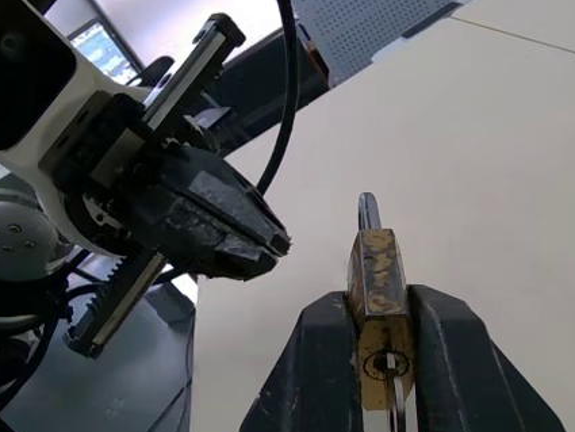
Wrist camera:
1. What is the distance between the camera and pixel (221,412)?
A: 0.04 meters B: 0.08 meters C: 0.17 meters D: 0.35 meters
D
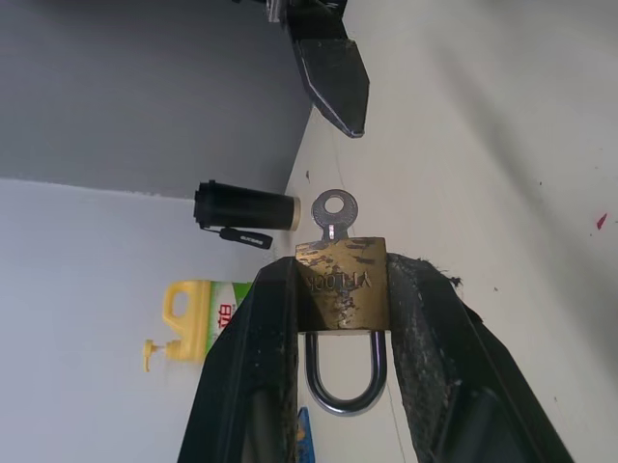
2. What is the distance between the camera and the brass padlock near (343,284)?
A: 0.20 meters B: 0.43 meters C: 0.09 meters
C
